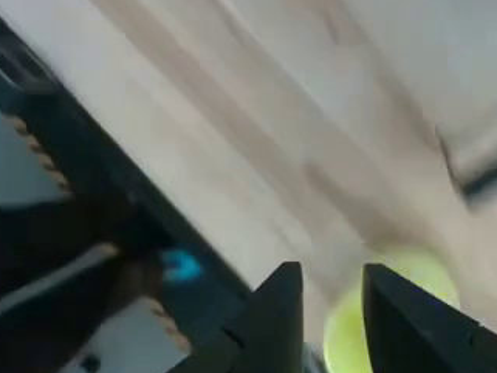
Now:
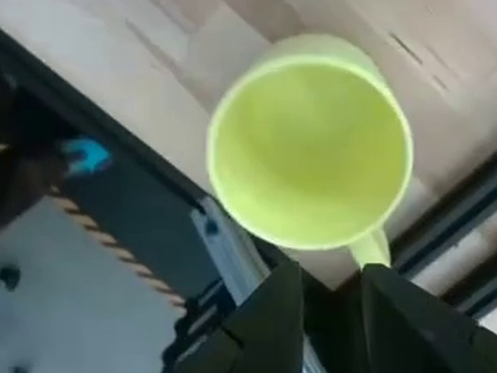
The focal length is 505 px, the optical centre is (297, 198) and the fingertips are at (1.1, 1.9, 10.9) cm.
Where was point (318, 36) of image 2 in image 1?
[409, 247]
